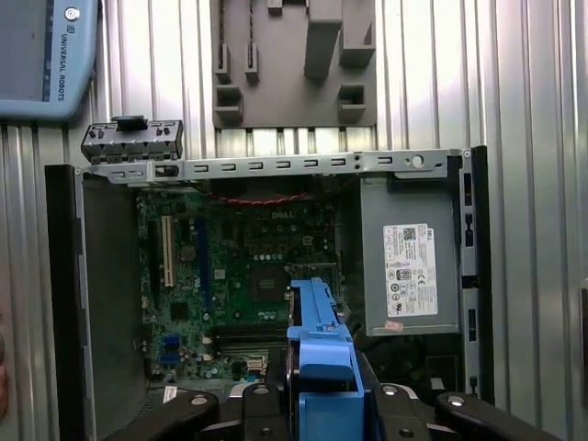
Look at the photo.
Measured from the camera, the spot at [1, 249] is 46.8 cm away.
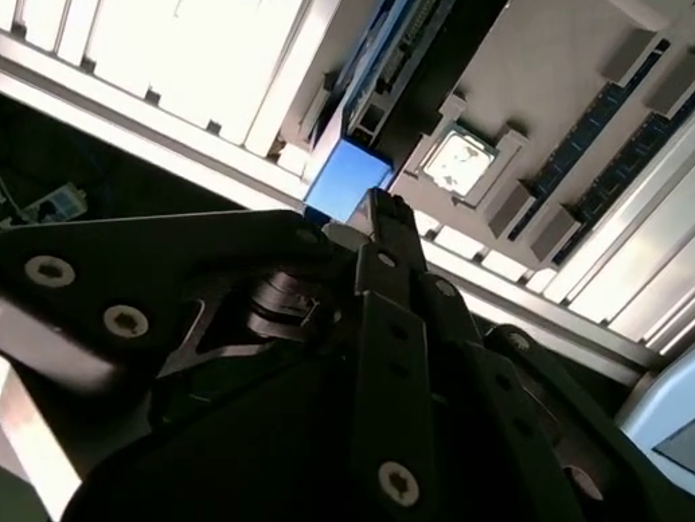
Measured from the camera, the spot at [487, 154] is 31.9 cm away.
